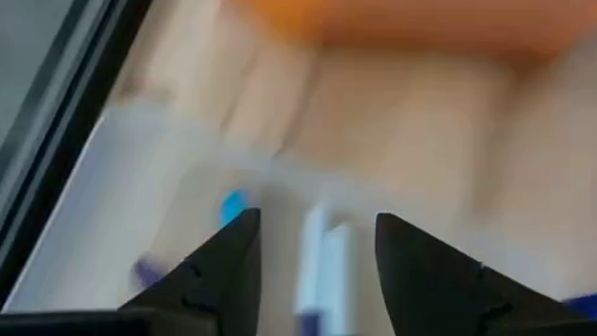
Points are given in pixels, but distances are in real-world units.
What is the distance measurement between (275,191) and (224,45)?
0.099 meters

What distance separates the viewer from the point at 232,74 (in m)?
0.247

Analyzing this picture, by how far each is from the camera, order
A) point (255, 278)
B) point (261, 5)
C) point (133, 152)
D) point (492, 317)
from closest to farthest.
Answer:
point (492, 317)
point (255, 278)
point (261, 5)
point (133, 152)

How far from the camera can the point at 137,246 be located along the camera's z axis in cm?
23.3

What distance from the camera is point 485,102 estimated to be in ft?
0.683

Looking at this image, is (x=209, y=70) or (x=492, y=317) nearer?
(x=492, y=317)

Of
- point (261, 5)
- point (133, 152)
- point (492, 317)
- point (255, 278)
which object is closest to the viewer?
point (492, 317)

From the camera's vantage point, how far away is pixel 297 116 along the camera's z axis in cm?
23.0

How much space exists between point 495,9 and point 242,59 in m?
0.137

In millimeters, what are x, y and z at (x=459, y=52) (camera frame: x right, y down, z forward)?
(84, -60, 217)

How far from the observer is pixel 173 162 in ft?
0.789

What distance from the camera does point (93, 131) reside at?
259 millimetres

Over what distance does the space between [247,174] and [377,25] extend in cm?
10.4

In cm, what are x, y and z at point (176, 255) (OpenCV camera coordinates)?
(-6.6, 4.8, 22.6)

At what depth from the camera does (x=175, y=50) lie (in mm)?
262

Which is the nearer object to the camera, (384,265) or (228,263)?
(228,263)

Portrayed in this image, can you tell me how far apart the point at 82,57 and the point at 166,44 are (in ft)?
0.173

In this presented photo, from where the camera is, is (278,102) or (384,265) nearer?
(384,265)

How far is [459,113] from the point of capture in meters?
0.209

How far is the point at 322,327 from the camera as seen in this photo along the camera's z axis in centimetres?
19.9

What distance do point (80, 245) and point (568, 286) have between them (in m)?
0.251

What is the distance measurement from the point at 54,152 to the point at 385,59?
0.663ft

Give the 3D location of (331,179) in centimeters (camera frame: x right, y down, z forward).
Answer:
(1.7, 0.6, 21.6)
